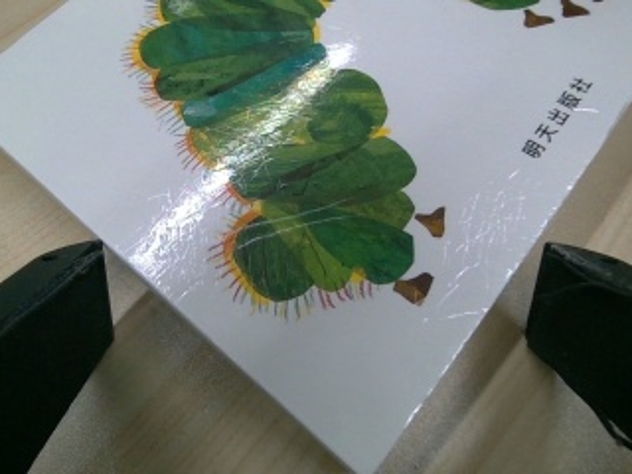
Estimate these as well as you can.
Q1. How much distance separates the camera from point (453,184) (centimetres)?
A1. I'd estimate 9.4 cm.

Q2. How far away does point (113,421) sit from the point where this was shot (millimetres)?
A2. Around 84 mm.

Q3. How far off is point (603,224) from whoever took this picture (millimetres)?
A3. That's 113 mm.

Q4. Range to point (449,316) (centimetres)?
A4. Maybe 8.2 cm.

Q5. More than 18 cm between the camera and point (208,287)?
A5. No.

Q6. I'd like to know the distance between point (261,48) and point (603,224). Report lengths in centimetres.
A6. Best guess: 9.7 cm.

